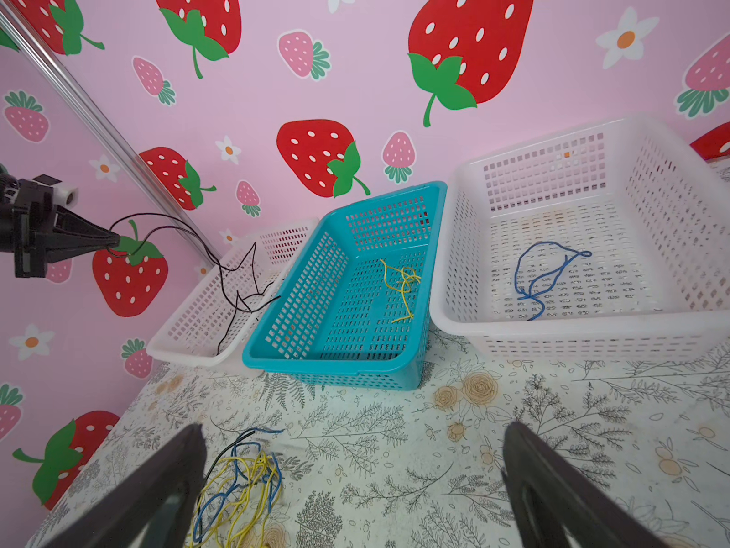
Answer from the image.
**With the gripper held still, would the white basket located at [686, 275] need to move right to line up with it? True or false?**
False.

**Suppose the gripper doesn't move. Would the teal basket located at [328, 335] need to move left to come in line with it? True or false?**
False.

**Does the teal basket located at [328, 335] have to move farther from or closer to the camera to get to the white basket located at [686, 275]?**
closer

